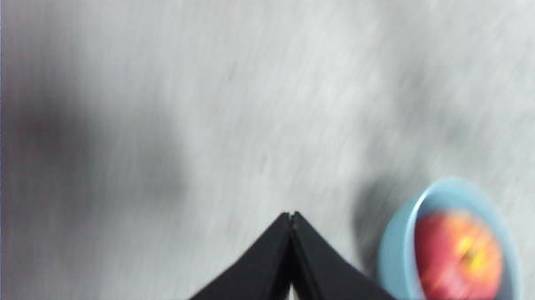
**On the screen, to get to the apple, which vertical direction does the bowl at <449, 192> need to take?**
down

**Which horizontal side of the robot's hand does the apple occupy in the photo?**
right

**Based on this photo, does the end effector appear left of the bowl at <449, 192>? Reply YES or NO.**
YES

